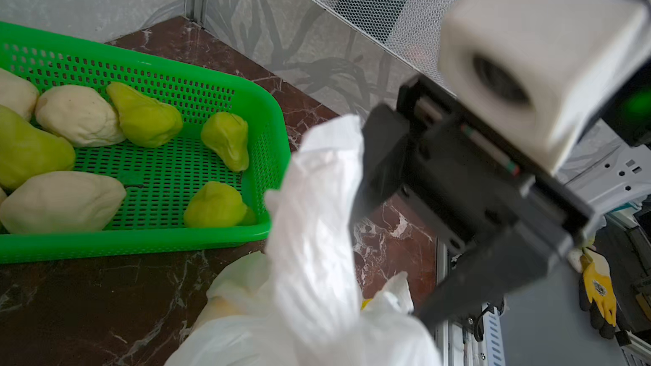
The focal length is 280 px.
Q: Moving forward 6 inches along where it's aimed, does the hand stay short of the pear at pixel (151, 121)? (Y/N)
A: Y
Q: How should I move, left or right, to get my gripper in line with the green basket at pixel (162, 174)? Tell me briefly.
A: Left for the green basket.
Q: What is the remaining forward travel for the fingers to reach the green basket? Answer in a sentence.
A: It's 11.5 inches.
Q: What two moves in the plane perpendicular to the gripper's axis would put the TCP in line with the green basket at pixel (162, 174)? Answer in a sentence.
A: Go 10.9 inches to the left and 3.6 inches down.
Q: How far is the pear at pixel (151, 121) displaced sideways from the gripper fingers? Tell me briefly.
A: Estimate: 10.7 inches to the left.
